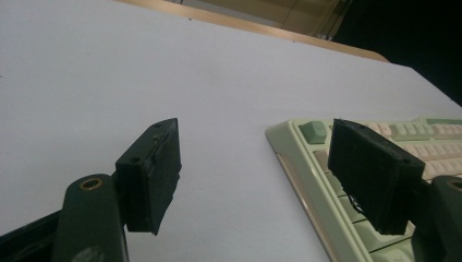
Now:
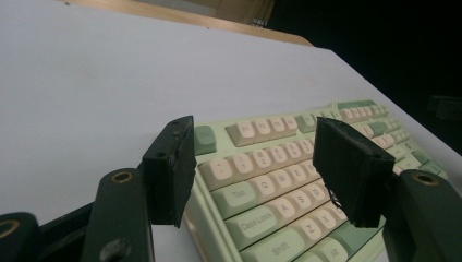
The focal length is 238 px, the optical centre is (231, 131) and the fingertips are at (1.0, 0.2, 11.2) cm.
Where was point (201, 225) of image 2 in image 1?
[317, 199]
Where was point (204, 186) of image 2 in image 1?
[319, 168]
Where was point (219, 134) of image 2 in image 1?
[328, 130]
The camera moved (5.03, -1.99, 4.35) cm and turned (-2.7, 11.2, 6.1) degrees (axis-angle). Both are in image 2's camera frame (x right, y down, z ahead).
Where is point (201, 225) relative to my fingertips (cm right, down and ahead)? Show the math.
In image 1: (317, 199)
Lens distortion: small
Without the rotation = (317, 199) rotated by (2.7, -11.2, -6.1) degrees = (272, 177)
Shift in x = 272 - 201 = 71 px
Pixels from centre = 272 - 231 = 41 px
Depth = (focal length * move right - pixels from centre * move ahead) / shift = (238 * 5.03 - 41 * 4.35) / 71 = (1197.14 - 178.35) / 71 = 1018.79 / 71 = 14.3 cm
Right of the camera = (x - centre x) * depth / focal length = (201 - 231) * 14.3 / 238 = -1.8 cm
Down from the camera = (y - centre y) * depth / focal length = (225 - 131) * 14.3 / 238 = 5.6 cm
From the fingertips = (right, down, depth) - fingertips = (-1.8, 5.6, 14.3) - (1.0, 0.2, 11.2) = (-2.8, 5.4, 3.1) cm
If I closed now, would that point be between the fingertips? no
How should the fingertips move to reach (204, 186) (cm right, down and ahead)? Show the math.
In image 1: (319, 168)
Lens distortion: small
Without the rotation = (319, 168) rotated by (2.7, -11.2, -6.1) degrees = (271, 148)
Shift in x = 271 - 204 = 67 px
Pixels from centre = 271 - 231 = 40 px
Depth = (focal length * move right - pixels from centre * move ahead) / shift = (238 * 5.03 - 40 * 4.35) / 67 = (1197.14 - 174) / 67 = 1023.14 / 67 = 15.3 cm
Right of the camera = (x - centre x) * depth / focal length = (204 - 231) * 15.3 / 238 = -1.7 cm
Down from the camera = (y - centre y) * depth / focal length = (186 - 131) * 15.3 / 238 = 3.5 cm
From the fingertips = (right, down, depth) - fingertips = (-1.7, 3.5, 15.3) - (1.0, 0.2, 11.2) = (-2.7, 3.3, 4.1) cm
If I closed now, would that point be between the fingertips? no
